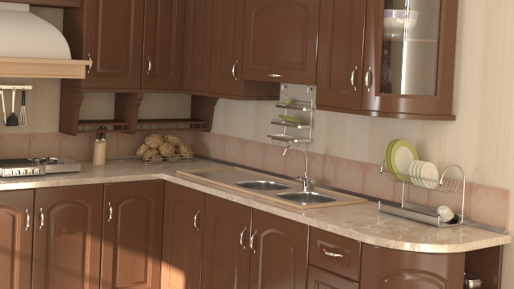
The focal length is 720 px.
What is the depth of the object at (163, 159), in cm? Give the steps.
Edge pixels: (134, 160), (193, 157)
Physical size ≈ 38.4 cm
Apparent size = √((193 − 134)² + (160 − 157)²) = 59 px
Distance = focal length × physical size ÷ apparent size = 720 × 38.4 ÷ 59 = 468.6 cm
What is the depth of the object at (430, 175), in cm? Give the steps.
Edge pixels: (427, 161), (432, 189)
Physical size ≈ 12.7 cm
Apparent size = √((432 − 427)² + (189 − 161)²) = 28 px
Distance = focal length × physical size ÷ apparent size = 720 × 12.7 ÷ 28 = 326.6 cm
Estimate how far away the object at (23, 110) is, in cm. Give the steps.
Edge pixels: (23, 89), (22, 126)
Physical size ≈ 22.3 cm
Apparent size = √((23 − 22)² + (126 − 89)²) = 37 px
Distance = focal length × physical size ÷ apparent size = 720 × 22.3 ÷ 37 = 433.9 cm
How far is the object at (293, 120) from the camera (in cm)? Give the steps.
Edge pixels: (278, 115), (309, 124)
Physical size ≈ 18.0 cm
Apparent size = √((309 − 278)² + (124 − 115)²) = 32 px
Distance = focal length × physical size ÷ apparent size = 720 × 18.0 ÷ 32 = 405.0 cm
